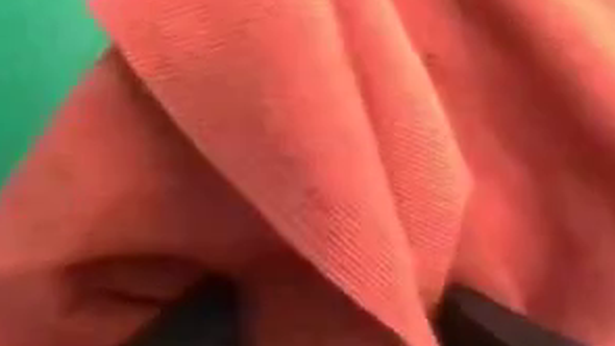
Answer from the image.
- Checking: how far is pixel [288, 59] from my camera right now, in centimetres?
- 8.3 centimetres
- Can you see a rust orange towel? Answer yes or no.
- yes
